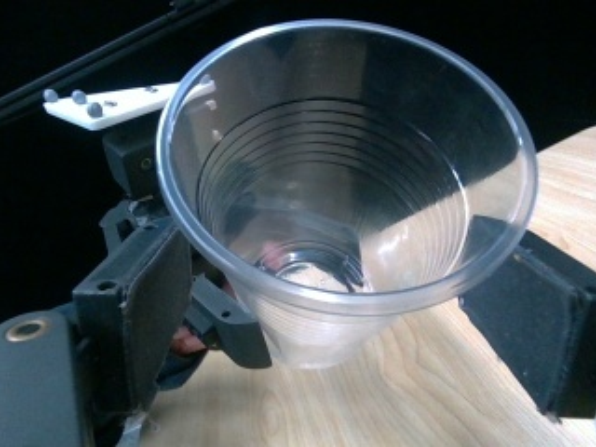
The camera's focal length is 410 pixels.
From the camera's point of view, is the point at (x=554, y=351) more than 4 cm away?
yes
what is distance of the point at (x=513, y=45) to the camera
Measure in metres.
1.024 m
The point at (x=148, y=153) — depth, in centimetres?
19.7 cm
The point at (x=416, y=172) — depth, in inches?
3.9 in
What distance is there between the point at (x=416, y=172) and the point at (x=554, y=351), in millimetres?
47 mm
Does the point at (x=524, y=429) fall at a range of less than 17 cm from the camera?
no
